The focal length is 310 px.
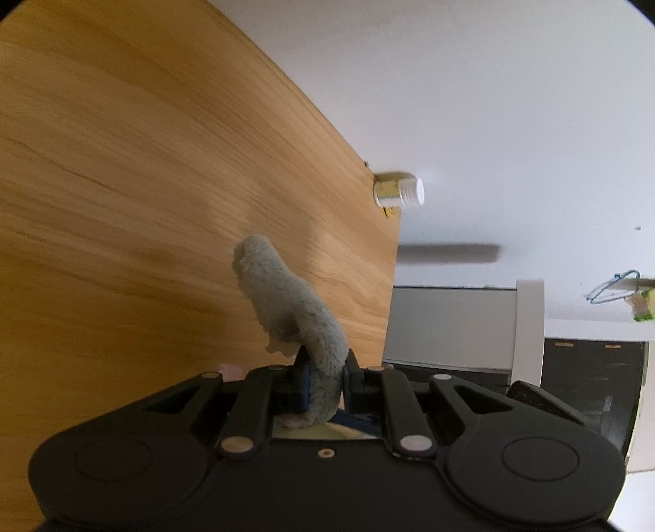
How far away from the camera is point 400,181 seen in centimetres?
44.8

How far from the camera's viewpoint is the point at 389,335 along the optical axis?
669 mm

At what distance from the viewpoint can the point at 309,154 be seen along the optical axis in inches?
12.60

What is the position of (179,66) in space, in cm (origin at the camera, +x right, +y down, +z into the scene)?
(-11.4, -16.0, 17.2)

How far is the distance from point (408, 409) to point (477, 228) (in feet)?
2.008

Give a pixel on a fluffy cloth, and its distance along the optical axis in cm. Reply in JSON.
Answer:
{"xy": [295, 311], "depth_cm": 12.1}

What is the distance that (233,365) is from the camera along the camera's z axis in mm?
241

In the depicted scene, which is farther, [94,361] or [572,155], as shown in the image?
[572,155]

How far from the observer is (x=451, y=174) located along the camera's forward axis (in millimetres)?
424

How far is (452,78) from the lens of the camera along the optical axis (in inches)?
9.67

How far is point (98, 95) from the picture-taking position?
0.125 metres

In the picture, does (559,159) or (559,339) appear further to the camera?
(559,339)

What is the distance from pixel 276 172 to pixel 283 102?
0.079 meters

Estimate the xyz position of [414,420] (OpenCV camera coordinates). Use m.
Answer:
(0.021, 0.034, 0.065)

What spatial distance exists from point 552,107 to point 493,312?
44.9cm

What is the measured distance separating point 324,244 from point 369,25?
9.58 inches

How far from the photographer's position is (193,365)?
8.16 inches

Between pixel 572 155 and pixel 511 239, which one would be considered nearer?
pixel 572 155
